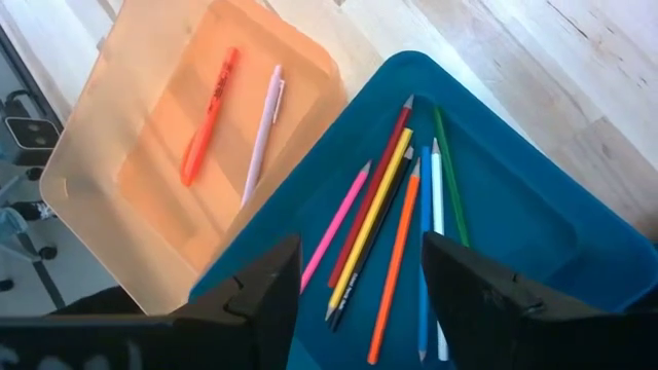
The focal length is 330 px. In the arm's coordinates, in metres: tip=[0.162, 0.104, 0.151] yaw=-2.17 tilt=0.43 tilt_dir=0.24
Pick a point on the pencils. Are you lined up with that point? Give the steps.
Pencils: pixel (402, 230)
Where the gripper would land: (409, 196)
Error right in the picture ≈ -0.004 m
Error up in the picture ≈ -0.027 m
Picture right, in the arm's axes = (cos(yaw), sin(yaw)) = (cos(-2.17), sin(-2.17)) = (-0.564, -0.826)
Picture up, in the arm's axes = (-sin(yaw), cos(yaw)) = (0.826, -0.564)
Move = error right · picture right + error up · picture up = -0.004 · (-0.564, -0.826) + (-0.027) · (0.826, -0.564) = (-0.020, 0.019) m
Target = tip + move = (0.162, 0.104) + (-0.020, 0.019) = (0.142, 0.123) m
Distance to move = √((-0.020)² + 0.019²) = 0.028 m
Lined up (within 0.02 m)? 0.028 ≥ 0.02, so no
